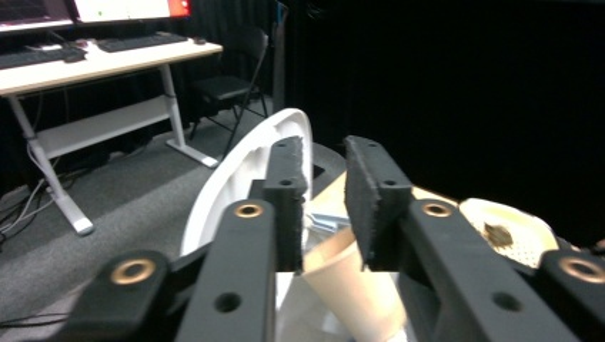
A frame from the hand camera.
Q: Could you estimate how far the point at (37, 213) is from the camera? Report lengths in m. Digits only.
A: 1.596
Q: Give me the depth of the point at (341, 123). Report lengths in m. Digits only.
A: 1.612
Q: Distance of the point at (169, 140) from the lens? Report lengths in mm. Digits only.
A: 2264
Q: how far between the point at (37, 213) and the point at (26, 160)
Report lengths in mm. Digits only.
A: 300
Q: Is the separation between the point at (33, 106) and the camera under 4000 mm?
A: Yes
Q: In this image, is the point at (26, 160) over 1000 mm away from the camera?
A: Yes
